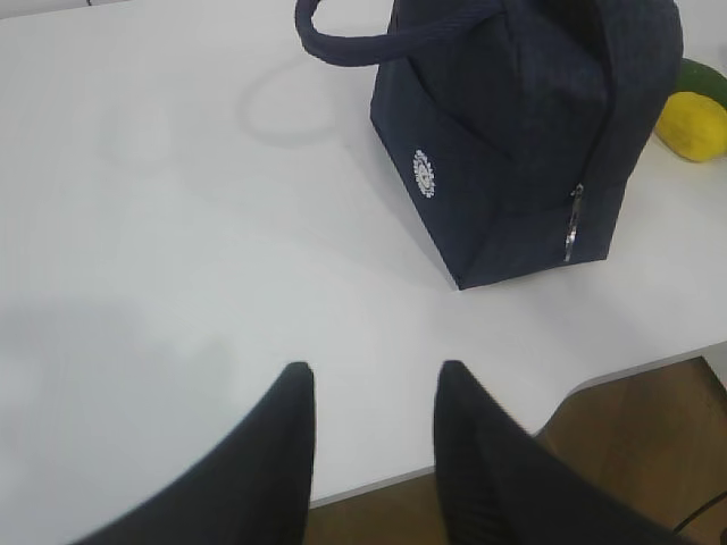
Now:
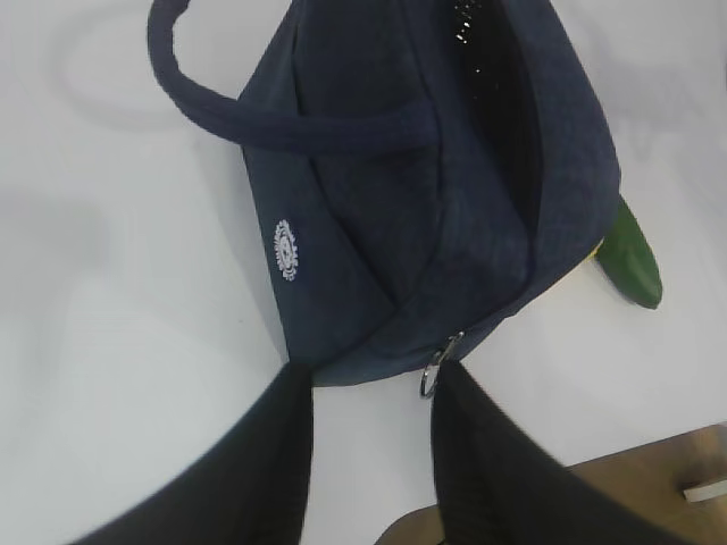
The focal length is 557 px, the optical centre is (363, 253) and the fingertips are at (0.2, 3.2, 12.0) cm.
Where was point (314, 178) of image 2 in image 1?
[428, 97]
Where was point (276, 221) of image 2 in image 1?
[412, 156]
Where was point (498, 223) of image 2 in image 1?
[570, 59]
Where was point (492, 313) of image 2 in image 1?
[595, 149]
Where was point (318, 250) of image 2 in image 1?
[445, 154]
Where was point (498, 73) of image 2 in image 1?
out of view
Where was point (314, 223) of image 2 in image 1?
[437, 132]
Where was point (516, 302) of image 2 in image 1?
[612, 131]
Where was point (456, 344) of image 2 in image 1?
[581, 201]
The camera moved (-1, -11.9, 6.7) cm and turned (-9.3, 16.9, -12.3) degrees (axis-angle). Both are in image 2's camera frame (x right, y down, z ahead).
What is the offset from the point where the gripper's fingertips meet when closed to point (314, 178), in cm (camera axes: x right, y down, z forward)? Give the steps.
In image 1: (428, 97)
Lens distortion: small
With the camera's turn undone = (428, 97) rotated by (9.3, -16.9, 12.3) degrees = (306, -5)
Parallax in y = -5 - 178 = -183 px
Pixels from centre = -5 - 253 = -258 px
Depth = (focal length * move down - pixels from centre * move ahead) / parallax = (557 * (-11.9) - (-258) * 6.7) / (-183) = (-6628.3 - (-1728.6)) / (-183) = -4899.7 / (-183) = 26.8 cm
Right of the camera = (x - centre x) * depth / focal length = (314 - 363) * 26.8 / 557 = -2.4 cm
Down from the camera = (y - centre y) * depth / focal length = (178 - 253) * 26.8 / 557 = -3.6 cm
Offset = (right, down, depth) - fingertips = (-2.4, -3.6, 26.8) - (0.2, 3.2, 12.0) = (-2.6, -6.8, 14.8) cm
If I closed now, would that point be between the fingertips? no
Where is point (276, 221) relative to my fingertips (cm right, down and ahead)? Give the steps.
In image 1: (412, 156)
Lens distortion: small
With the camera's turn undone = (412, 156) rotated by (9.3, -16.9, 12.3) degrees = (277, 53)
Parallax in y = 53 - 221 = -168 px
Pixels from centre = 53 - 253 = -200 px
Depth = (focal length * move down - pixels from centre * move ahead) / parallax = (557 * (-11.9) - (-200) * 6.7) / (-168) = (-6628.3 - (-1340)) / (-168) = -5288.3 / (-168) = 31.5 cm
Right of the camera = (x - centre x) * depth / focal length = (276 - 363) * 31.5 / 557 = -4.9 cm
Down from the camera = (y - centre y) * depth / focal length = (221 - 253) * 31.5 / 557 = -1.8 cm
Offset = (right, down, depth) - fingertips = (-4.9, -1.8, 31.5) - (0.2, 3.2, 12.0) = (-5.1, -5.0, 19.5) cm
If I closed now, would that point be between the fingertips? no
